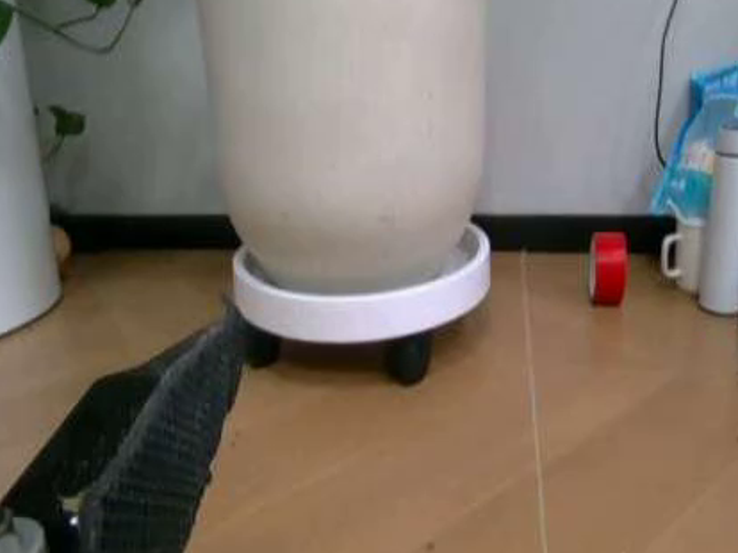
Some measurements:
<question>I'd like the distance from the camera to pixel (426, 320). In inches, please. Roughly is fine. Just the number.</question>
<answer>30</answer>
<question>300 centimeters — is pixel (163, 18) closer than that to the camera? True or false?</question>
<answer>True.</answer>
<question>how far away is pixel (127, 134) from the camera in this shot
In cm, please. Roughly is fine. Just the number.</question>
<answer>136</answer>
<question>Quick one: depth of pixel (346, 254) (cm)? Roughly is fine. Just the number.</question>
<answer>73</answer>
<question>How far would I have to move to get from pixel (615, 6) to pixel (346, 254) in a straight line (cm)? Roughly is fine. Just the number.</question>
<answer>70</answer>
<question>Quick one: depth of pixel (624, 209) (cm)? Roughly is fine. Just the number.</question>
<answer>114</answer>
